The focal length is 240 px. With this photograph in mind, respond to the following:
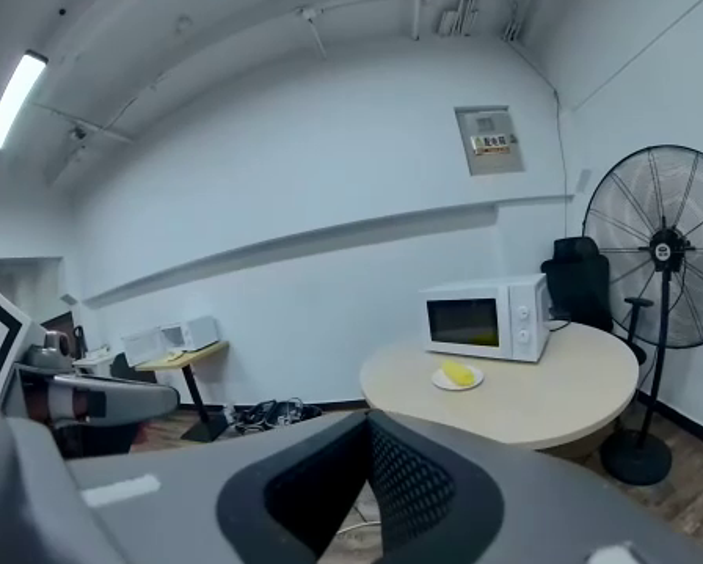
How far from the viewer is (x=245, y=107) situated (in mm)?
1754

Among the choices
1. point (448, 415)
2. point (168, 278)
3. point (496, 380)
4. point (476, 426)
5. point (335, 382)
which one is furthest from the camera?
point (168, 278)

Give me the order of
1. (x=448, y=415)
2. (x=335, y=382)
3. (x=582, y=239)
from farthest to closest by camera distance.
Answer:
(x=335, y=382), (x=582, y=239), (x=448, y=415)

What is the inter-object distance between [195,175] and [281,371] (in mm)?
1916

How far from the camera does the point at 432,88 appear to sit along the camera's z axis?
1487 millimetres

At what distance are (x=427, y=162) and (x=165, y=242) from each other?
237.1cm

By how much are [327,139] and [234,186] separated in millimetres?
829

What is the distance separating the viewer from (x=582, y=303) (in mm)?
1183

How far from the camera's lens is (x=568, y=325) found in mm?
791

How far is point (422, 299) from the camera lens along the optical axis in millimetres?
891

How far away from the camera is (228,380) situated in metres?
2.077

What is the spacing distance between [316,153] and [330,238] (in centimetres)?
64.9

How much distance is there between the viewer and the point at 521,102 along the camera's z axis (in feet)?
4.468

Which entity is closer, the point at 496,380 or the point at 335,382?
the point at 496,380

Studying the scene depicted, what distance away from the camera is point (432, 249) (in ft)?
5.572

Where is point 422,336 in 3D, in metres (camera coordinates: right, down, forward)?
(0.289, 0.222, 0.915)

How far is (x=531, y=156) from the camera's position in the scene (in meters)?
1.390

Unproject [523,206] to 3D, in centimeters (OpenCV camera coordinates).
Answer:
(125.5, -58.1, 146.8)

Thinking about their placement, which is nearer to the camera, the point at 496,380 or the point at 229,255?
the point at 496,380

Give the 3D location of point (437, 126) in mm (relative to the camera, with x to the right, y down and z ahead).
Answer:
(600, -1143, 1504)

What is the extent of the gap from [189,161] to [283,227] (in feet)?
4.061

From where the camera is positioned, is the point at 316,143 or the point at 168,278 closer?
the point at 316,143

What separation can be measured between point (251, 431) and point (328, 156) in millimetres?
2149
